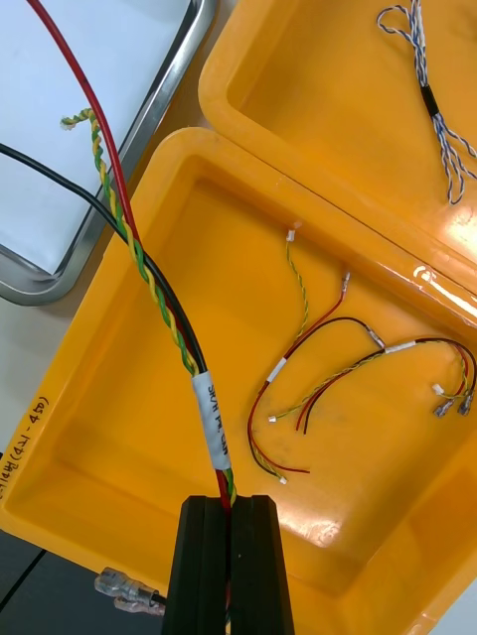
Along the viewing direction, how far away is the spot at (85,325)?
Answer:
243 mm.
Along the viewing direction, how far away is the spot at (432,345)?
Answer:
312 mm.
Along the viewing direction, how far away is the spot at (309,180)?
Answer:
223 mm.
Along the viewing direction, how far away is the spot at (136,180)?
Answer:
273 mm.
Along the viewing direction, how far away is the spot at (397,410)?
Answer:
326 mm.
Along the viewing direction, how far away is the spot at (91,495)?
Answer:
328 mm.
